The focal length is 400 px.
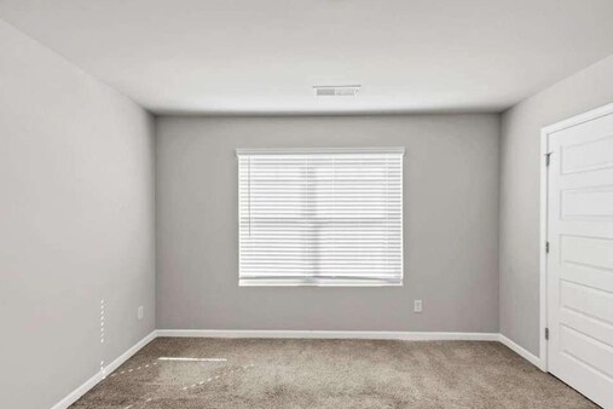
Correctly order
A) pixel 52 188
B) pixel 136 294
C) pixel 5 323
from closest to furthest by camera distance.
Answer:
pixel 5 323
pixel 52 188
pixel 136 294

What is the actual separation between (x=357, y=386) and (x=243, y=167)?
247 cm

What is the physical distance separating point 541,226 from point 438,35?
6.70 feet

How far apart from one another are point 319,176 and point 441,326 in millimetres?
2092

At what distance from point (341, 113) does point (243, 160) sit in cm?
117

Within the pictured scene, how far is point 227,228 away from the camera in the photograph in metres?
4.42

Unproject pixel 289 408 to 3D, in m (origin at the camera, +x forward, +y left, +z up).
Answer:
(2.79, 0.12, -1.42)

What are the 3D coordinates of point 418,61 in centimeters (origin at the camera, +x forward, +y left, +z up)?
(281, -78, 99)

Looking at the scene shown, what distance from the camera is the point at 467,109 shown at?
13.6 ft

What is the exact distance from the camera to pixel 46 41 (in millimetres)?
2497

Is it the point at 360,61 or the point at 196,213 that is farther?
the point at 196,213

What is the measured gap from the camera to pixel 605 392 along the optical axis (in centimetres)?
276

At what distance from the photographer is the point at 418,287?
14.3 feet

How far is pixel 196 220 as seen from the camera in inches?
174

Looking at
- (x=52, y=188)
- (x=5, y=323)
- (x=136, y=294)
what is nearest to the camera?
(x=5, y=323)

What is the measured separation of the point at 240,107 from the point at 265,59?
130 centimetres

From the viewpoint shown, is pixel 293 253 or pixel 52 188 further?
pixel 293 253

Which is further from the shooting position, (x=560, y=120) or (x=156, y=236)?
(x=156, y=236)

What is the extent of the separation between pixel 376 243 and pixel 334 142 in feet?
3.92

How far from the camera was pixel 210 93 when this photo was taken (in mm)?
3546

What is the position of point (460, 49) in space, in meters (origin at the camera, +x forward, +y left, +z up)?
(2.60, -0.98, 1.00)

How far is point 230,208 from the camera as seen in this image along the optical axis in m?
4.42

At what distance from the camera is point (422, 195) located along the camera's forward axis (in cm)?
435
